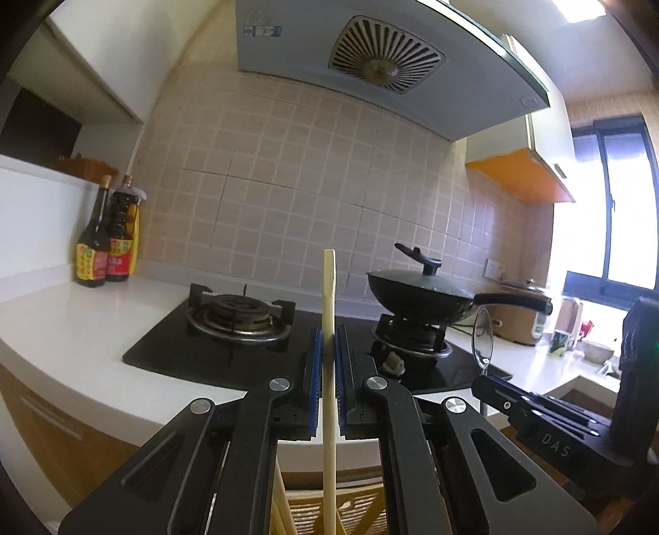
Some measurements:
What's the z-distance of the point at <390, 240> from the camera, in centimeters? 85.5 centimeters
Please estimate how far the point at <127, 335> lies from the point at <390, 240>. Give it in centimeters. 79.7 centimeters
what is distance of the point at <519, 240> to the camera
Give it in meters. 1.058 meters
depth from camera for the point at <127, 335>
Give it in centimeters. 29.3 centimeters
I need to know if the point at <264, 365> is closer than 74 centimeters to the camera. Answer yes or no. yes
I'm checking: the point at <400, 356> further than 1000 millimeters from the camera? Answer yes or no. no
